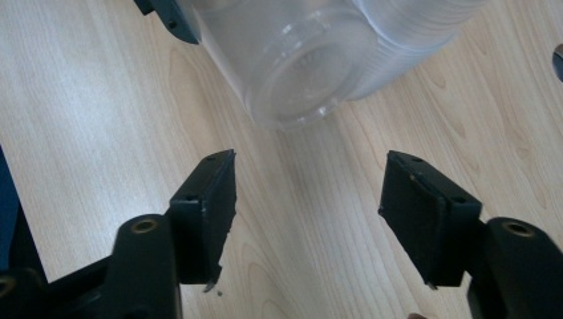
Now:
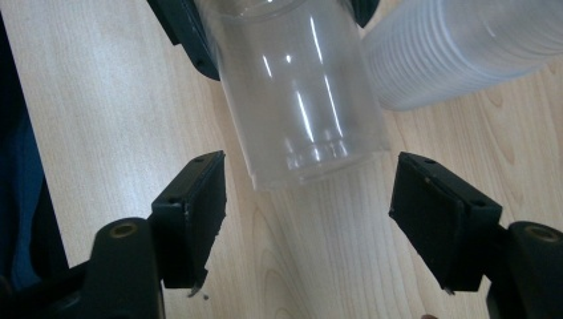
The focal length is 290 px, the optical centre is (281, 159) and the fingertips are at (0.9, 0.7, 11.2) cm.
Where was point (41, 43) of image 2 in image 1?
[9, 73]
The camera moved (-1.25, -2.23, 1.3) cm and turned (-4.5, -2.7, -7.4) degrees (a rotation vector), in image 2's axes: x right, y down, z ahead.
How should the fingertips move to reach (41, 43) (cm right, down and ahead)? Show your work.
Match in image 1: (9, 73)
Lens distortion: small
With the camera's turn undone = (9, 73) rotated by (4.5, 2.7, 7.4) degrees = (40, 18)
Parallax in y = 18 - 43 = -25 px
Pixels from centre = 18 - 159 = -141 px
Depth = (focal length * move down - pixels from centre * move ahead) / parallax = (290 * (-2.23) - (-141) * 1.3) / (-25) = (-646.7 - (-183.3)) / (-25) = -463.4 / (-25) = 18.5 cm
Right of the camera = (x - centre x) * depth / focal length = (41 - 281) * 18.5 / 290 = -15.3 cm
Down from the camera = (y - centre y) * depth / focal length = (43 - 159) * 18.5 / 290 = -7.4 cm
Offset = (right, down, depth) - fingertips = (-15.3, -7.4, 18.5) - (0.9, 0.7, 11.2) = (-16.2, -8.1, 7.3) cm
Between the fingers? no
